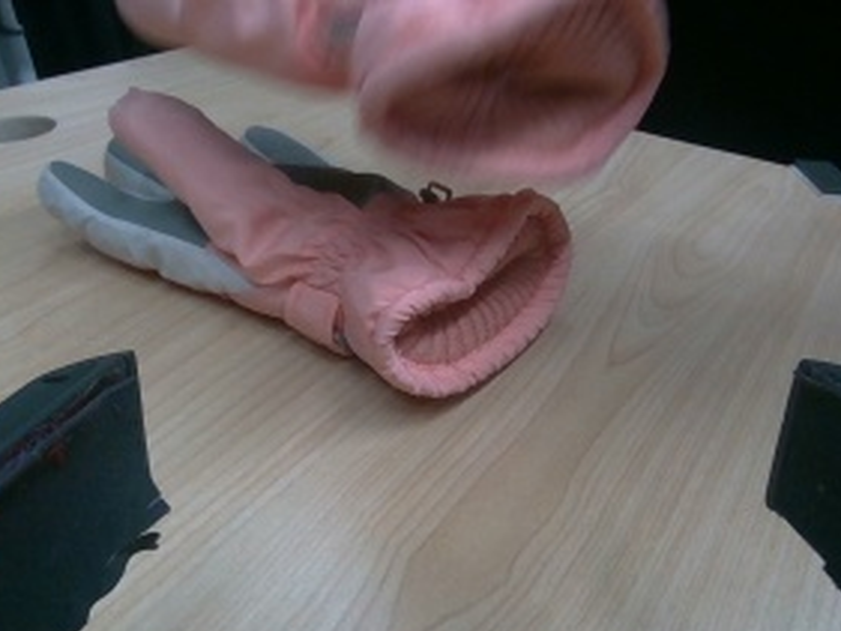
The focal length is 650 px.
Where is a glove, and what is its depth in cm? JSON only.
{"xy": [417, 282], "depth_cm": 19.1}
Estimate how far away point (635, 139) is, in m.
0.41
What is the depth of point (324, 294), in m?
0.21
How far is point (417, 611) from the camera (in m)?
0.15
